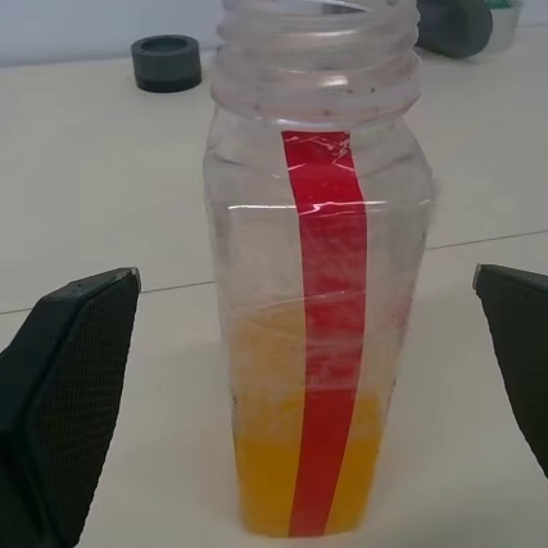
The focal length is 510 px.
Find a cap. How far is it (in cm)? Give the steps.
Pixel: (167, 59)
Edges: (134, 63), (199, 63)
Apparent size = 199 - 134 = 65 px
True size: about 5.8 cm
Depth = focal length * true size / apparent size = 510 * 5.8 / 65 = 45.5 cm
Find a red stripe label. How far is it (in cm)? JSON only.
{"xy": [329, 200], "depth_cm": 9.2}
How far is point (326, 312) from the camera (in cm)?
10.3
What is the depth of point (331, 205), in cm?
9.1
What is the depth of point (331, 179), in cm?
9.5
